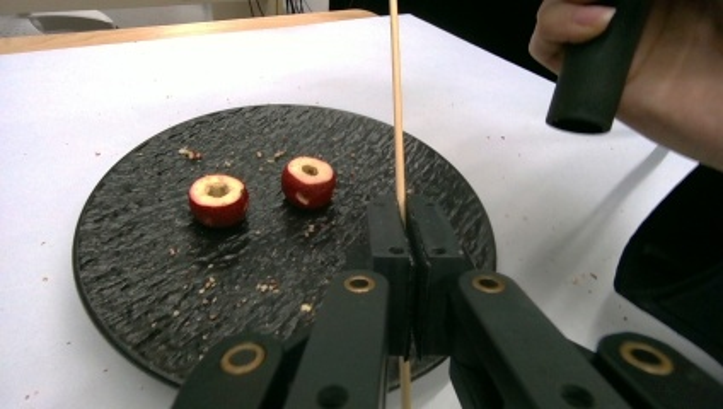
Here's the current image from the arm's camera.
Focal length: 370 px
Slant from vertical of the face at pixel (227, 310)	78 degrees
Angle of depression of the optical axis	42 degrees
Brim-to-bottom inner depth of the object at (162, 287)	1.5 cm
